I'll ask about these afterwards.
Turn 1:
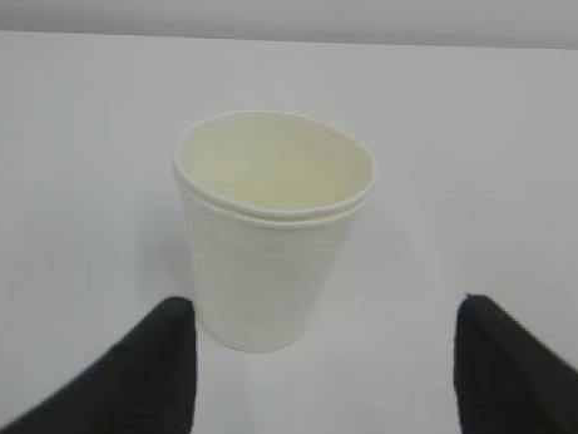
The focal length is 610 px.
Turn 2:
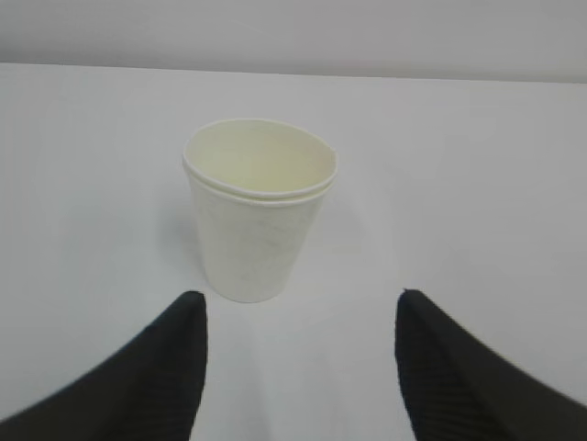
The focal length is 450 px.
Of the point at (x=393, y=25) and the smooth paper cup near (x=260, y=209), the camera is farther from the point at (x=393, y=25).
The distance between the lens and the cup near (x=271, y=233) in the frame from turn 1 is 217 mm.
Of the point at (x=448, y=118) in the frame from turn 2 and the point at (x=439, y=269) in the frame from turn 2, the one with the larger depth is the point at (x=448, y=118) in the frame from turn 2.
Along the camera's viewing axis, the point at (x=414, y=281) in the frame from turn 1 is 310 mm out.
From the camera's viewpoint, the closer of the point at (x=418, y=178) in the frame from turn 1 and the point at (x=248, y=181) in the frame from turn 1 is the point at (x=248, y=181) in the frame from turn 1.
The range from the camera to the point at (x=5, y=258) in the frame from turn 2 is 251 mm.
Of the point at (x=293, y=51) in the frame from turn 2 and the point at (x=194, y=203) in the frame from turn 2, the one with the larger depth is the point at (x=293, y=51) in the frame from turn 2.
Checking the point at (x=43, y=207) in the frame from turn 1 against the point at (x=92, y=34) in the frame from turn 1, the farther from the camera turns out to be the point at (x=92, y=34) in the frame from turn 1.
